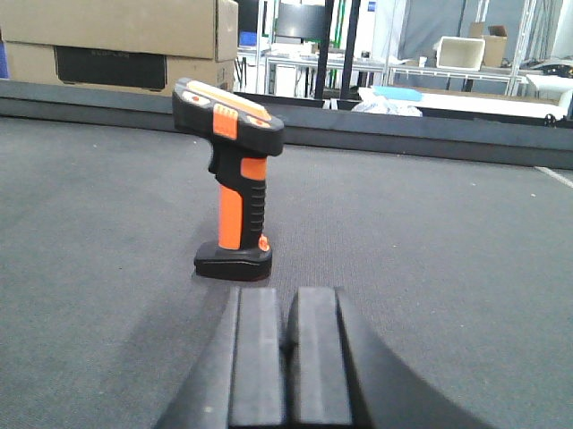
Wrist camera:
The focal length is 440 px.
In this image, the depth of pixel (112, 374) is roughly 12.1 in.
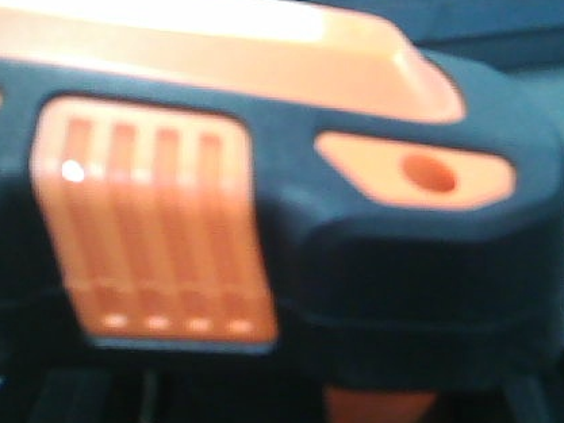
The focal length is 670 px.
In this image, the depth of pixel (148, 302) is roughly 2.5 in.
